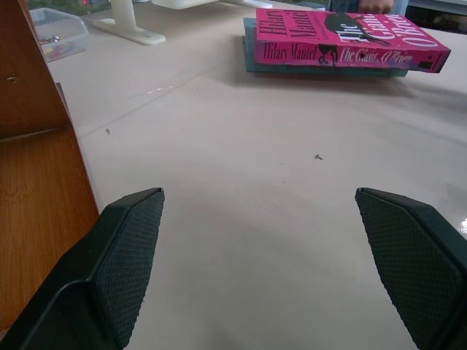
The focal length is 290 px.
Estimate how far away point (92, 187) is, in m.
0.230
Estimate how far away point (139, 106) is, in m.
0.332
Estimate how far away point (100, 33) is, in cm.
53.1
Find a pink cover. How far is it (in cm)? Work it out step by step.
Position in the image: (300, 38)
Edge pixels: (256, 35), (443, 45)
Span in the image = sqrt((443 - 256)^2 + (45 - 35)^2) = 187 px
Actual span ≈ 22.4 cm
Depth = focal length * actual span / span in the image = 290 * 22.4 / 187 = 34.7 cm
